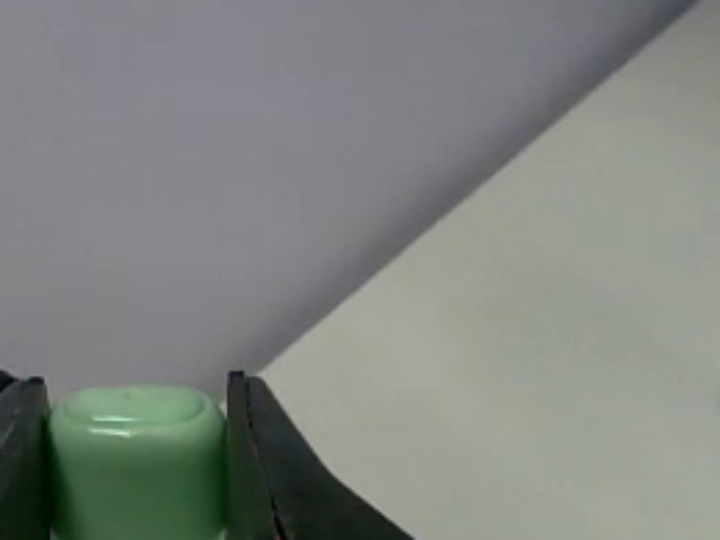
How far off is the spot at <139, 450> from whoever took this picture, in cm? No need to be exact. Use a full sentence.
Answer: The spot at <139, 450> has a depth from the camera of 12 centimetres.
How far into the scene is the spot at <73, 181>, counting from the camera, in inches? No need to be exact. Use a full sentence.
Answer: From where the picture was taken, the spot at <73, 181> is about 27 inches away.
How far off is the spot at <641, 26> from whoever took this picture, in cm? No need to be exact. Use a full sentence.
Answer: The spot at <641, 26> lies at roughly 80 centimetres from the camera.
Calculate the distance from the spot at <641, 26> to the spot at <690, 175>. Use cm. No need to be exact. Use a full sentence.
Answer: distance from the spot at <641, 26> to the spot at <690, 175> is roughly 18 centimetres
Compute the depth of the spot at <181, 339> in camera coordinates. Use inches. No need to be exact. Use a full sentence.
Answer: From where the picture was taken, the spot at <181, 339> is about 30 inches away.
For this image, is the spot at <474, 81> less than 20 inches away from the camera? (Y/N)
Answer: N
